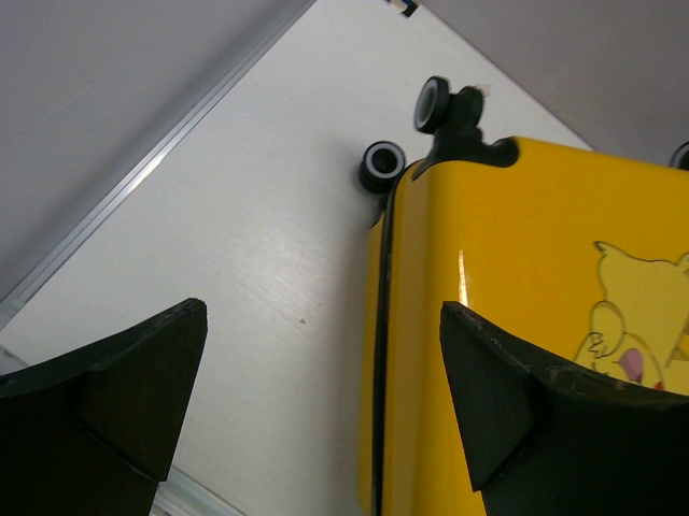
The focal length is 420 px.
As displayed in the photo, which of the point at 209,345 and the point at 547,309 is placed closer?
the point at 547,309

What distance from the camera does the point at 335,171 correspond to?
556mm

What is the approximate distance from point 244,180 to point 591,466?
0.508 metres

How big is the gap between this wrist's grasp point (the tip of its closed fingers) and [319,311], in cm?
37.1

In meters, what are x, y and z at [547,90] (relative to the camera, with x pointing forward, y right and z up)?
(0.631, 0.318, 0.258)

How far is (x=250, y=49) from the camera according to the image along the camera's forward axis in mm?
564

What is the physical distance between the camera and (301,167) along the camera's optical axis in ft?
1.795

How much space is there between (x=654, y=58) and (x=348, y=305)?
48.2 centimetres

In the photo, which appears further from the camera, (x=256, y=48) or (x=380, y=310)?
(x=256, y=48)

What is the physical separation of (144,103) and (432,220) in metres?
0.350

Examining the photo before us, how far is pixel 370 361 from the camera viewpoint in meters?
0.453

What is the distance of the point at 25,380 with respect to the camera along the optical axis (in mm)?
79

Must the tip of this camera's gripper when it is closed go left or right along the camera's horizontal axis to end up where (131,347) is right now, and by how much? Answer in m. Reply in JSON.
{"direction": "left", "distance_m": 0.043}

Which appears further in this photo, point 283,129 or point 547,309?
point 283,129

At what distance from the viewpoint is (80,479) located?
79mm

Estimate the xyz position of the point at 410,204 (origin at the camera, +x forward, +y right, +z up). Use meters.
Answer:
(0.385, 0.068, 0.052)

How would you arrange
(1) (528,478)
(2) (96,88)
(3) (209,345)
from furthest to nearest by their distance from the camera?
(3) (209,345) > (2) (96,88) > (1) (528,478)

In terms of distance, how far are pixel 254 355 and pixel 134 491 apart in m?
0.398

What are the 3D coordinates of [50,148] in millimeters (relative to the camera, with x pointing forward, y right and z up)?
(391, -268, 106)

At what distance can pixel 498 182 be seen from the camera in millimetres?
347

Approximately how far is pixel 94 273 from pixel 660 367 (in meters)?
0.556

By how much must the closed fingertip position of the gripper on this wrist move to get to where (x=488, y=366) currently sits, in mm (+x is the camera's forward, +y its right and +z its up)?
(-49, 42, -8)

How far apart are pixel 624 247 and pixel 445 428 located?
220mm

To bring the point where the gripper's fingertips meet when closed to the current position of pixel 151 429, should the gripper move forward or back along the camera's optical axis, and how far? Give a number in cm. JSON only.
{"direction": "back", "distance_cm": 4.2}

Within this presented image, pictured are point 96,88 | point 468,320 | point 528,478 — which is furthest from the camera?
point 96,88

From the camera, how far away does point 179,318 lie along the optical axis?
126 millimetres

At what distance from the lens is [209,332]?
485 millimetres
